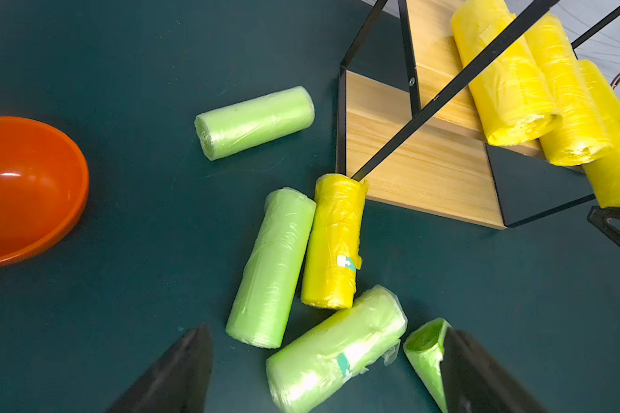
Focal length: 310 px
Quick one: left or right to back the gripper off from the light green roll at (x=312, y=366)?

Right.

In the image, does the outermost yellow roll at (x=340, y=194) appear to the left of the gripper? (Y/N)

N.

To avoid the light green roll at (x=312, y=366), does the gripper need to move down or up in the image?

Up.

